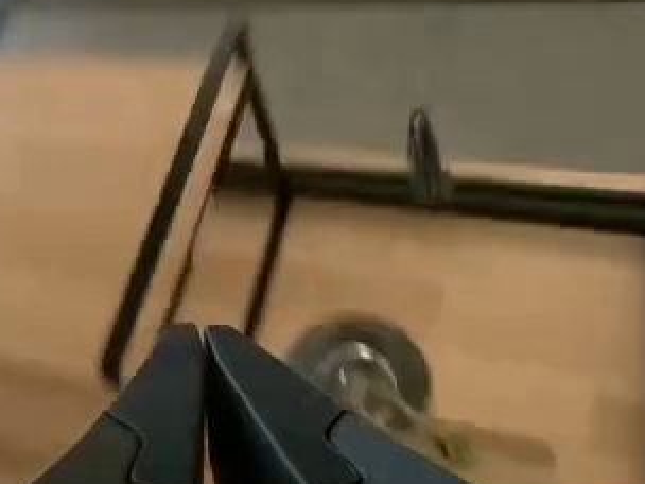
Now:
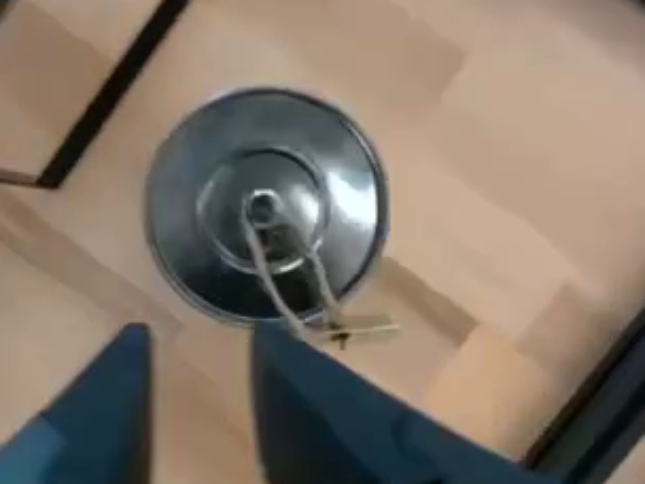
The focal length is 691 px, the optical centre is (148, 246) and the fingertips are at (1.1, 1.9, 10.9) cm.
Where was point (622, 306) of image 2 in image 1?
out of view
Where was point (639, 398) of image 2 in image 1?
out of view
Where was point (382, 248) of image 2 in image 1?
[432, 397]
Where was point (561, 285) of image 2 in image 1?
[593, 395]
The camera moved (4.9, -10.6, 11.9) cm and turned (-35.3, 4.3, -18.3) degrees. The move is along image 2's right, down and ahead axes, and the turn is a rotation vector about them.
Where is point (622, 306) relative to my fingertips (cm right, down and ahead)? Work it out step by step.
In image 1: out of view, so can't triangulate
Estimated depth ≈ 27.9 cm
Right of the camera ≈ 19.4 cm
Down from the camera ≈ 2.5 cm
From the fingertips = (right, down, depth) − fingertips = (19.4, 2.5, 27.9) − (1.1, 1.9, 10.9) = (18.3, 0.6, 17.0) cm
Between the fingers? no
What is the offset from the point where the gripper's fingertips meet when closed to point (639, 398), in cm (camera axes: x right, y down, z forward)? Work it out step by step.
In image 1: out of view, so can't triangulate
Estimated depth ≈ 26.3 cm
Right of the camera ≈ 19.0 cm
Down from the camera ≈ 5.9 cm
From the fingertips = (right, down, depth) − fingertips = (19.0, 5.9, 26.3) − (1.1, 1.9, 10.9) = (17.9, 4.0, 15.4) cm
Between the fingers? no
